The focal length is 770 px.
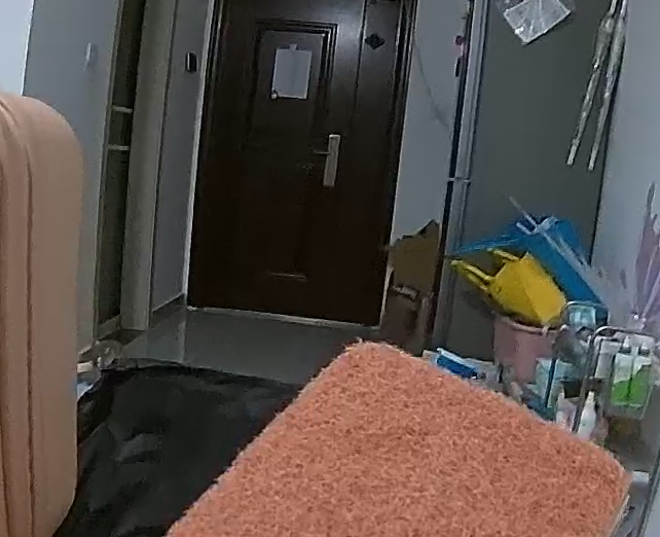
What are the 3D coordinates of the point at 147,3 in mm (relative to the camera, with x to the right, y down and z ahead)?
(-931, -1422, 3810)

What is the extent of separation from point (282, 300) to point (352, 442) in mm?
4598

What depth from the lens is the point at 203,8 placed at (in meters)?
4.410

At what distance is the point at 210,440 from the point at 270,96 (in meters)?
3.733

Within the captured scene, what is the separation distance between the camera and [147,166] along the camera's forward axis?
3842 mm

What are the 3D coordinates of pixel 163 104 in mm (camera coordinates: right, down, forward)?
(-841, -868, 3867)

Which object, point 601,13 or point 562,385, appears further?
point 601,13

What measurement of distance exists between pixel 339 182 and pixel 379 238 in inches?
16.13

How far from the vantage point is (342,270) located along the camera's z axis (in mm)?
4672

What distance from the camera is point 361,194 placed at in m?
4.597

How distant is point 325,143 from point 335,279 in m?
0.826

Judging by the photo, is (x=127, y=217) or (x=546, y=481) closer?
(x=546, y=481)

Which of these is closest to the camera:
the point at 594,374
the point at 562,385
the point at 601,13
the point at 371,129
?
the point at 594,374

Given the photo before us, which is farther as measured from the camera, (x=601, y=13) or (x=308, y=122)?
(x=308, y=122)

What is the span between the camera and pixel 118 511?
1.019 metres

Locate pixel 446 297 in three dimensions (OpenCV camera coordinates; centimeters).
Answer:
(42.4, 10.1, 279.9)

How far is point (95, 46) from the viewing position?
2.953 meters

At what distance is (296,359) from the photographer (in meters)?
3.908

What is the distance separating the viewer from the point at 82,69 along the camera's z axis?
9.456ft

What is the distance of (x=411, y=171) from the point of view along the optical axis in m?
4.559

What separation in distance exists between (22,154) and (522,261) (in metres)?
2.280

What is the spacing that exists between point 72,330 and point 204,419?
0.757 meters

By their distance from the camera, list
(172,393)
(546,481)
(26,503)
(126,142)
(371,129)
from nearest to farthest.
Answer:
(546,481) → (26,503) → (172,393) → (126,142) → (371,129)
